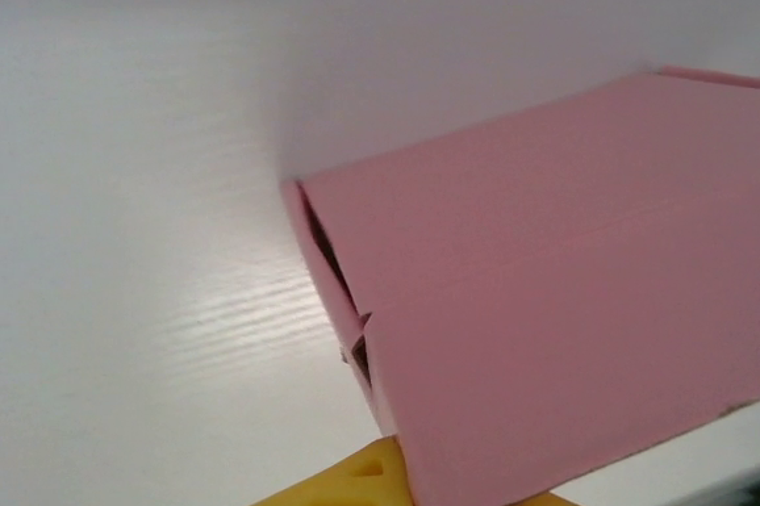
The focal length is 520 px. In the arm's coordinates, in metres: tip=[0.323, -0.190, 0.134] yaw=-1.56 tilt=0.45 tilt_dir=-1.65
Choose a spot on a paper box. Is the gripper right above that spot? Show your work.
Paper box: at (589, 279)
Going straight down, the gripper lands at: (287, 243)
Offset right in the picture: about 0.037 m
Offset up in the picture: about 0.028 m, ignoring height (the point only appears below the landing spot because of the viewpoint)
Picture right, in the arm's axes = (cos(yaw), sin(yaw)) = (cos(-1.56), sin(-1.56)) = (0.011, -1.000)
Picture up, in the arm's axes = (-sin(yaw), cos(yaw)) = (1.000, 0.011)
Move = offset right * picture right + offset up * picture up = 0.037 * (0.011, -1.000) + 0.028 * (1.000, 0.011) = (0.028, -0.037) m
Goal = tip + move = (0.323, -0.190) + (0.028, -0.037) = (0.351, -0.227) m
Length of the move = sqrt(0.028^2 + (-0.037)^2) = 0.046 m
Lined up (within 0.02 m)? 0.046 >= 0.02, so no
